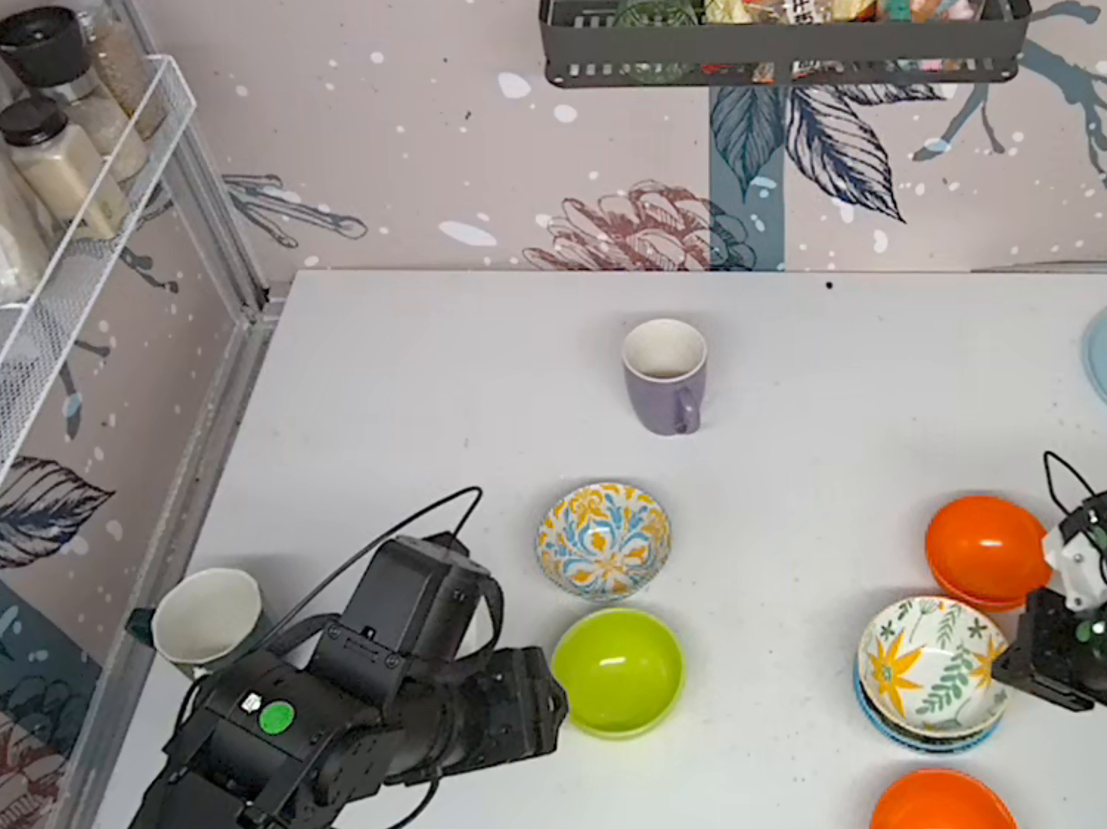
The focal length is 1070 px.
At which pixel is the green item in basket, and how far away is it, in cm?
(641, 6), 93.4 cm
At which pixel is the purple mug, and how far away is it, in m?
(664, 359), 1.101 m
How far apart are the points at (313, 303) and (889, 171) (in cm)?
67.5
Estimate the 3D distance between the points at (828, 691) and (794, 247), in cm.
53.9
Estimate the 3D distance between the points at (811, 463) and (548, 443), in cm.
26.7
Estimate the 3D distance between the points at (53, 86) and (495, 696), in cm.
57.5
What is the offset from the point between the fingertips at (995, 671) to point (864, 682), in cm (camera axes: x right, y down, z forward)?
-10.6, 0.5, -1.1
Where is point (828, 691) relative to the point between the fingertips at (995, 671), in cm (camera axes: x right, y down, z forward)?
-12.3, 3.8, 7.5
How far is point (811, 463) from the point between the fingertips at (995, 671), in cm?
30.4
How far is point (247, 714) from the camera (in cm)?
49.6
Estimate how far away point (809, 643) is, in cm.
95.1
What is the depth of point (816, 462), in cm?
108.3
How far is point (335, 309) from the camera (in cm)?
123.3
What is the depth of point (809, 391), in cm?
111.8
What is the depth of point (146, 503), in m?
1.11
